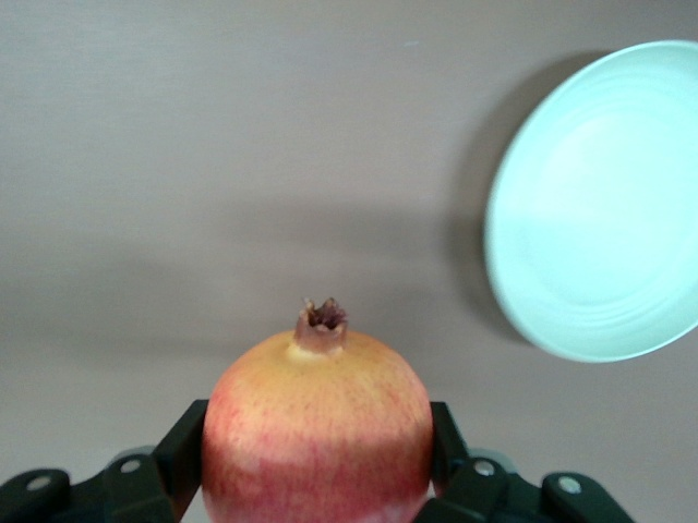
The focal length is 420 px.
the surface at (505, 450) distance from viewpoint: 367 mm
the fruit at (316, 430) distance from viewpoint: 107 mm
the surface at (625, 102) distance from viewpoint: 294 mm
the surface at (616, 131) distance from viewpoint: 300 mm
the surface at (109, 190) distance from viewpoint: 262 mm
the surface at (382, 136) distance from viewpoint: 280 mm
